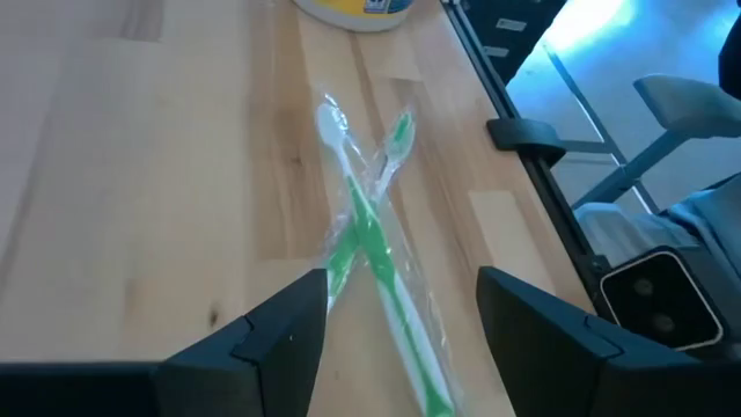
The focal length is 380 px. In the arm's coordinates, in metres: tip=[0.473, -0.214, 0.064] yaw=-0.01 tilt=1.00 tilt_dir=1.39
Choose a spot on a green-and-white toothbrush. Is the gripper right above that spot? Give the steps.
Green-and-white toothbrush: at (402, 316)
Spot straight below the gripper: (356, 347)
Error right in the image ≈ 0.020 m
Error up in the image ≈ 0.014 m
Image right, in the arm's axes = (cos(yaw), sin(yaw)) = (cos(-0.01), sin(-0.01)) = (1.000, -0.010)
Image up, in the arm's axes = (-sin(yaw), cos(yaw)) = (0.010, 1.000)
Move = error right · image right + error up · image up = 0.020 · (1.000, -0.010) + 0.014 · (0.010, 1.000) = (0.020, 0.014) m
Target = tip + move = (0.473, -0.214) + (0.020, 0.014) = (0.493, -0.200) m
Length of the move = √(0.020² + 0.014²) = 0.024 m
Lined up (within 0.02 m)? 0.024 ≥ 0.02, so no
